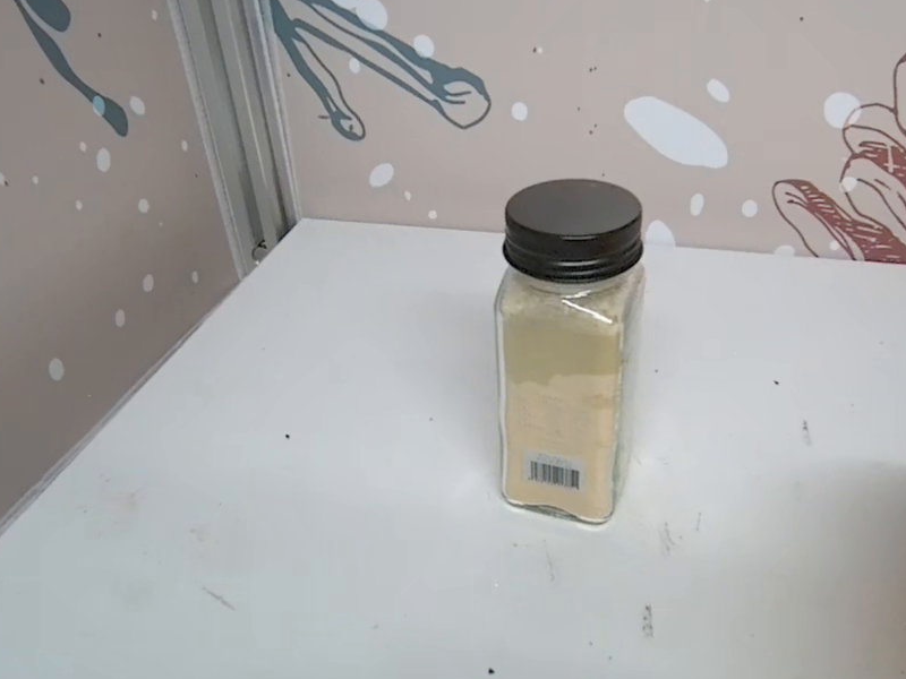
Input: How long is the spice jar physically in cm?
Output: ~10.7 centimetres
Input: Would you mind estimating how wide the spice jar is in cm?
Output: ~4.1 centimetres
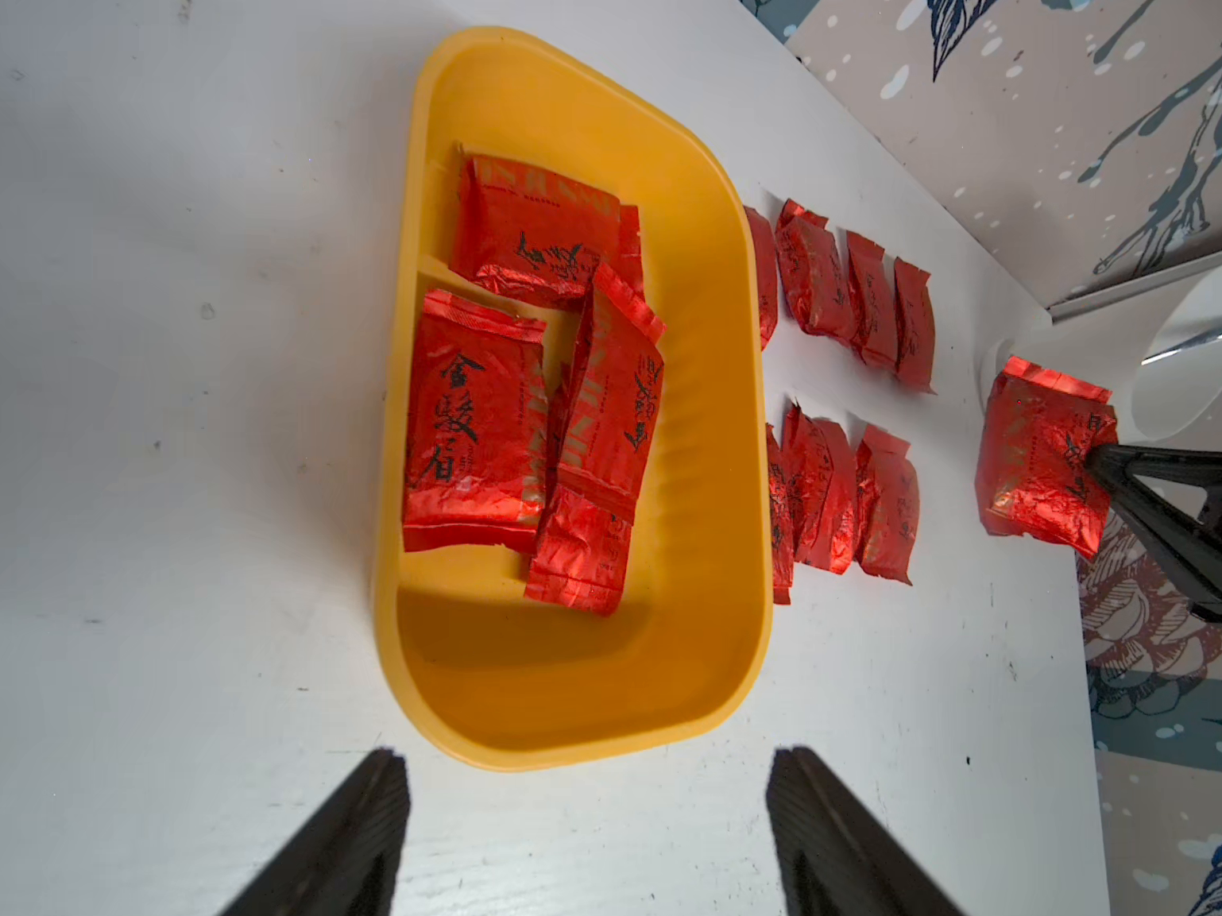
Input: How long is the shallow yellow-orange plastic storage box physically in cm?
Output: ~24.6 centimetres
